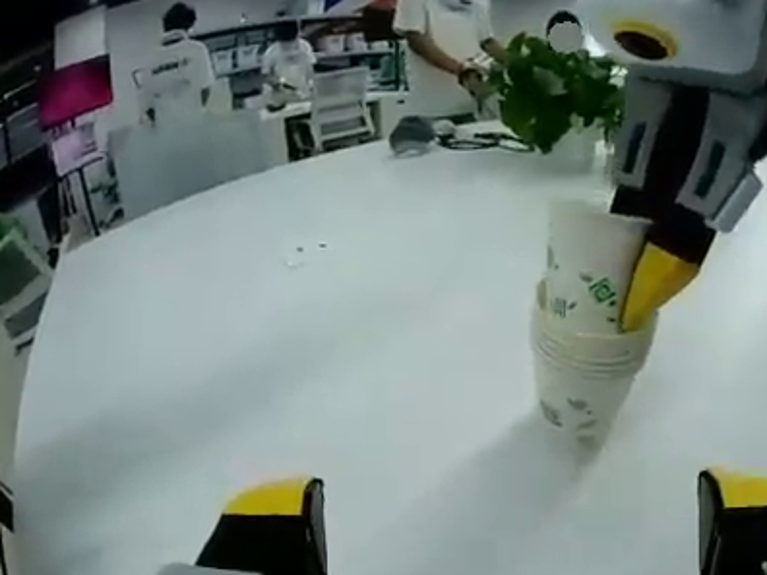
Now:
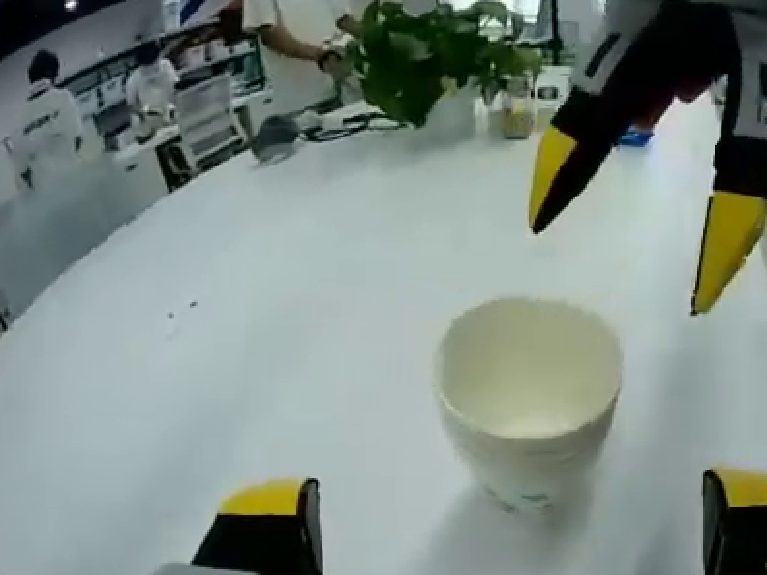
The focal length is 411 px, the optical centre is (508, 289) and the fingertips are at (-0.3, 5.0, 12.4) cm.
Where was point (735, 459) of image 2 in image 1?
[737, 465]
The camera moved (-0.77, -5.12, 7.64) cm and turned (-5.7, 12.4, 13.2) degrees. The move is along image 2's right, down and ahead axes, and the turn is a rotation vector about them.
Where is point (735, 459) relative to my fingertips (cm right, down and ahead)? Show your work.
In image 1: (737, 465)
Lens distortion: too large to triangulate
Depth ~ 23.0 cm
Right of the camera ~ 15.4 cm
Down from the camera ~ 11.6 cm
From the fingertips = (right, down, depth) - fingertips = (15.4, 11.6, 23.0) - (-0.3, 5.0, 12.4) = (15.7, 6.6, 10.6) cm
Between the fingers? no
